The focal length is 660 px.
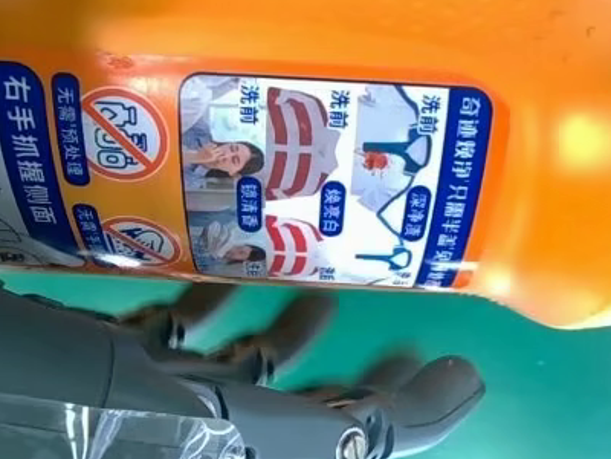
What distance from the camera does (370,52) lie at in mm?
101

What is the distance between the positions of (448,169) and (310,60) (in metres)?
0.029

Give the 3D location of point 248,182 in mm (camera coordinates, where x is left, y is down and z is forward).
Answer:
(9, -8, 111)

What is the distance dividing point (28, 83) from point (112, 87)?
1.3 cm

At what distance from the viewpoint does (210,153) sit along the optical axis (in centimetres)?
10.8

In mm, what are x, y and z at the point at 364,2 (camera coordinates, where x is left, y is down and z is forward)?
(-9, -35, 101)

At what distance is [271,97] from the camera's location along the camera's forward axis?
0.338 feet

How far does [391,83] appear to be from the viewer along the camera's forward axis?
10.2cm

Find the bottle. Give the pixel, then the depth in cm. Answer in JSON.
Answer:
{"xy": [535, 45], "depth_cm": 10.2}

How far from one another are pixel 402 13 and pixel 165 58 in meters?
0.037

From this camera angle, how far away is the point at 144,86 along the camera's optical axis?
0.103 m

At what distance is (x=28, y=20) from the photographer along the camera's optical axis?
101mm

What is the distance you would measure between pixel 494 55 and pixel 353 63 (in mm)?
22

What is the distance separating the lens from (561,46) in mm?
101

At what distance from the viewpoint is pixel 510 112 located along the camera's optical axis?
104mm
